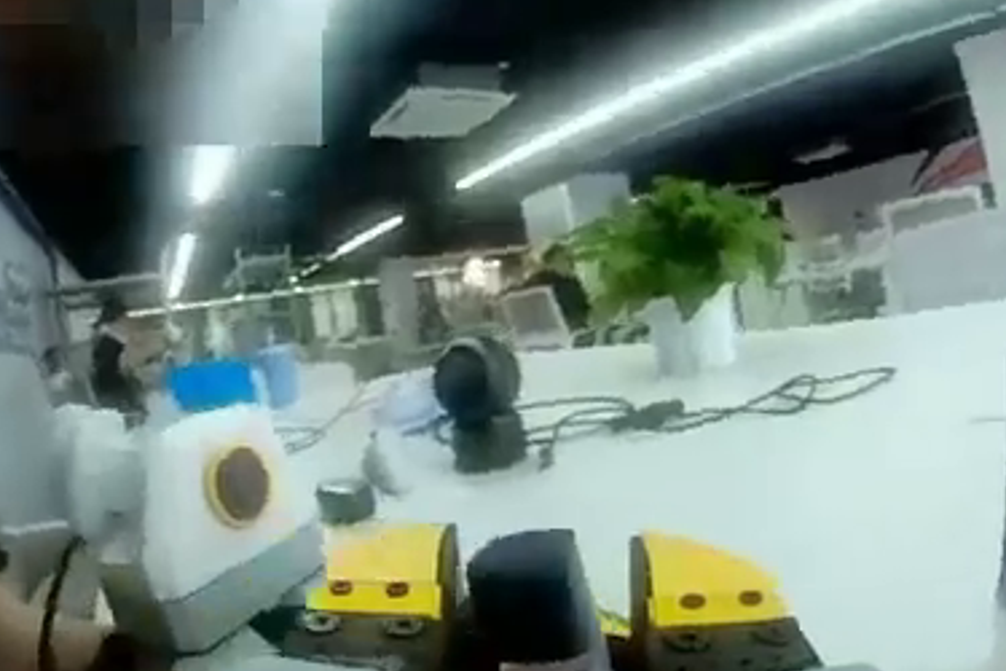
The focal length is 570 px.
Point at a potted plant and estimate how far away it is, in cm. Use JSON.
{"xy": [669, 256], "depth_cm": 82.5}
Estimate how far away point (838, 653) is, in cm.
17.0
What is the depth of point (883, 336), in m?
0.845
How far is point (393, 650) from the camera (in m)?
0.063
